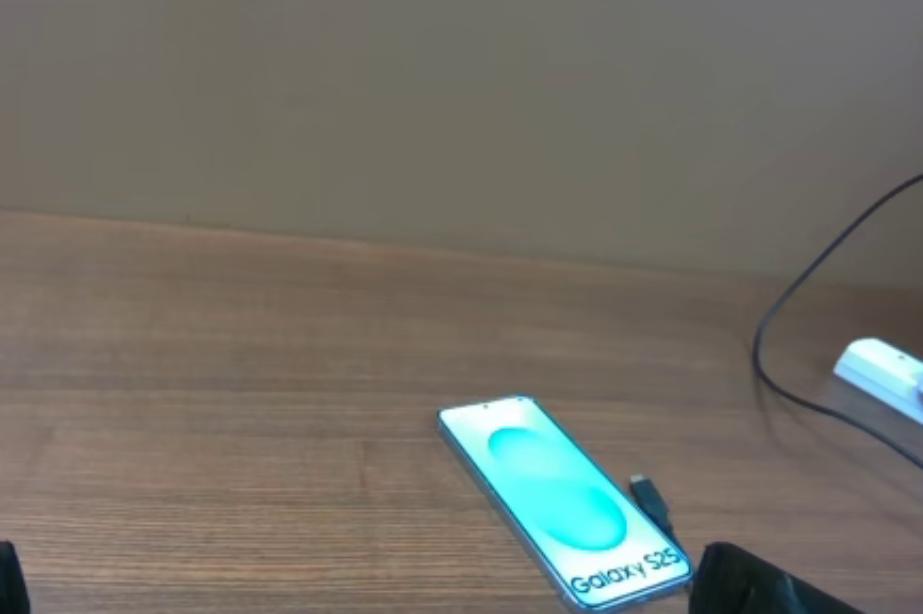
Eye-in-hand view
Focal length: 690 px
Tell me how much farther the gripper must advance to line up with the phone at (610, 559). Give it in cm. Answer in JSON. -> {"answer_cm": 17.5}
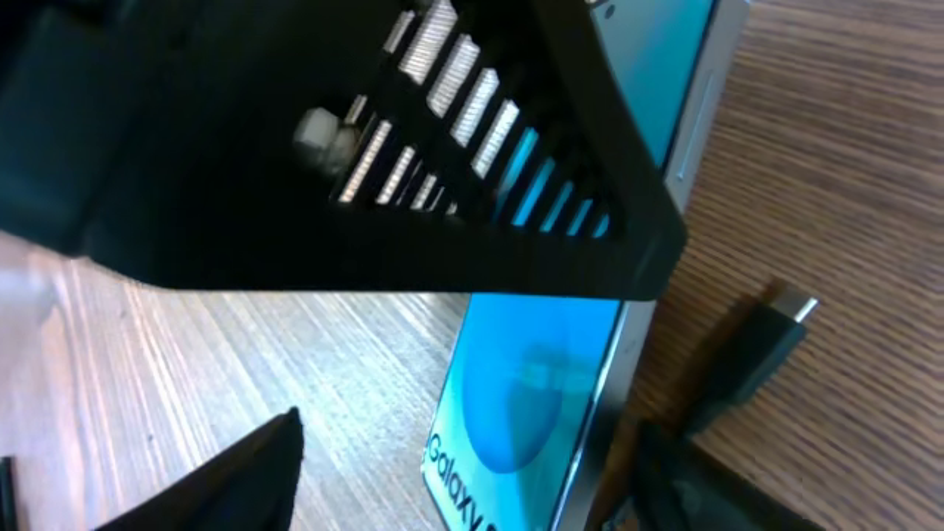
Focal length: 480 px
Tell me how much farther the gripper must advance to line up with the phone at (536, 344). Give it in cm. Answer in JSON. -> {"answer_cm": 2.2}
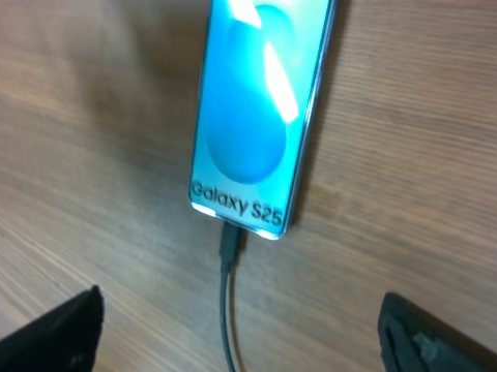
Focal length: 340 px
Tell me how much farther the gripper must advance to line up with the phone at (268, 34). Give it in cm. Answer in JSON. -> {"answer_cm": 11.0}
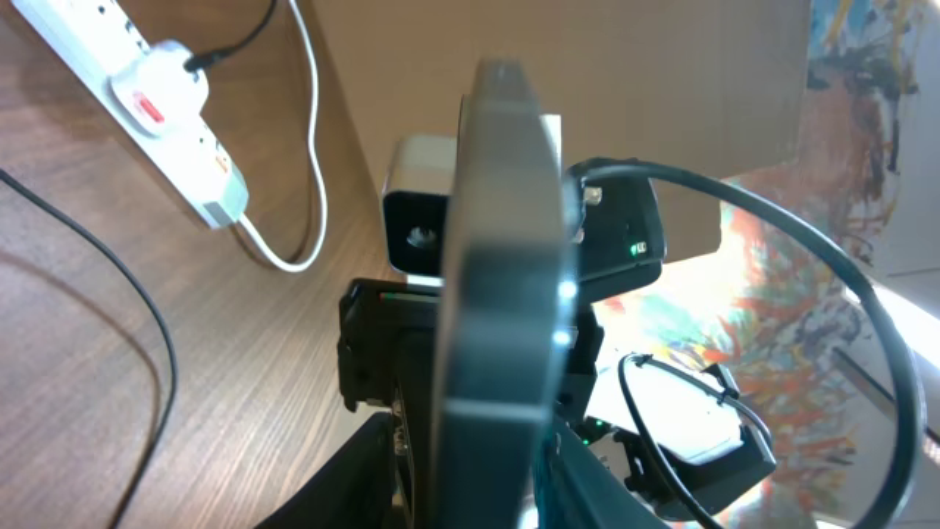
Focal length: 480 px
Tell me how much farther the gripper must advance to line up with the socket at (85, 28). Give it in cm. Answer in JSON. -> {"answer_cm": 26.9}
